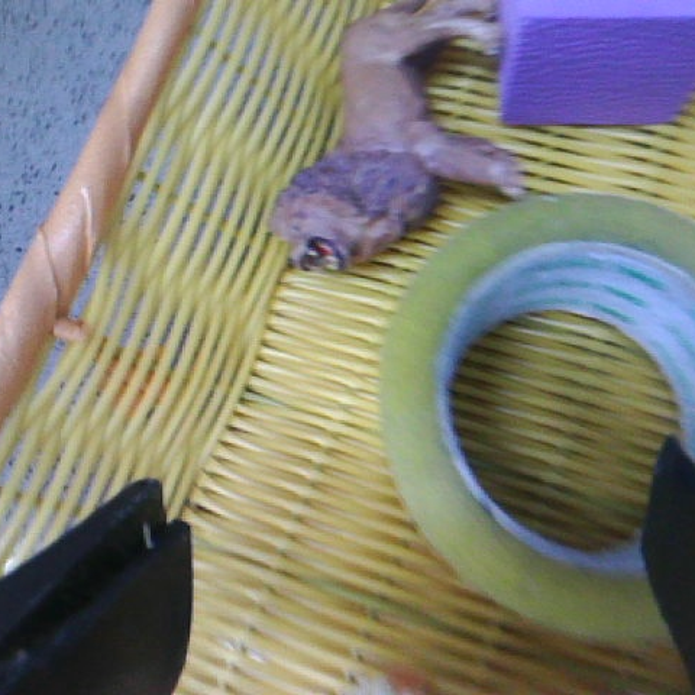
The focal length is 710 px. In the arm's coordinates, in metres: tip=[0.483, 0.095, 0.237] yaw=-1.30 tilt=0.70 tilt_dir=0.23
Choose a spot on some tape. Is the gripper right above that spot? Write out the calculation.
Tape: pixel (620, 261)
Spot straight below the gripper: (405, 553)
Offset right in the image ≈ 0.058 m
Offset up in the image ≈ 0.072 m
Image right, in the arm's axes = (cos(yaw), sin(yaw)) = (cos(-1.30), sin(-1.30)) = (0.267, -0.964)
Image up, in the arm's axes = (-sin(yaw), cos(yaw)) = (0.964, 0.267)
Move = offset right × image right + offset up × image up = 0.058 × (0.267, -0.964) + 0.072 × (0.964, 0.267) = (0.085, -0.037) m
Goal = tip + move = (0.483, 0.095) + (0.085, -0.037) = (0.568, 0.058) m
Length of the move = √(0.085² + (-0.037)²) = 0.093 m
Lined up (within 0.02 m)? 0.093 ≥ 0.02, so no
